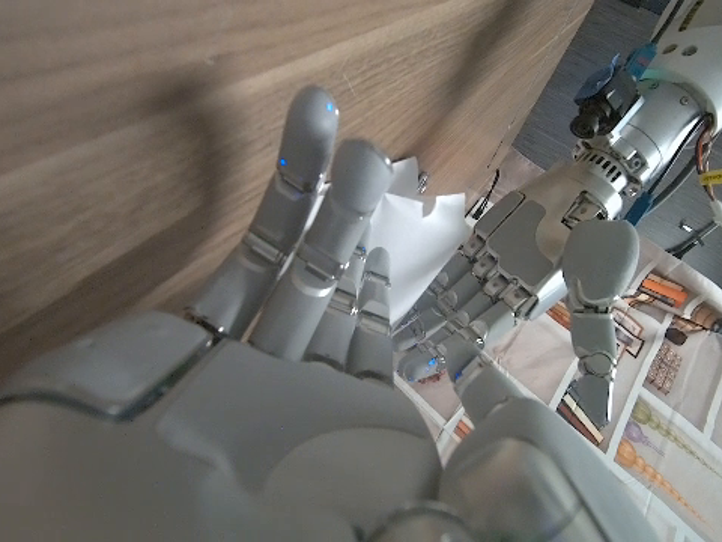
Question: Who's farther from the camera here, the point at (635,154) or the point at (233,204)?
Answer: The point at (635,154).

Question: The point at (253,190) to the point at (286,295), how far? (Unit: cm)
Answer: ~6.6cm.

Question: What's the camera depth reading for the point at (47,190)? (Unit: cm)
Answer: ~8.0cm.

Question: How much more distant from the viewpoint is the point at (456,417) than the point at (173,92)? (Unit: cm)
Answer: ~60.7cm.

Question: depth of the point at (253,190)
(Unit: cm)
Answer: ~14.1cm.

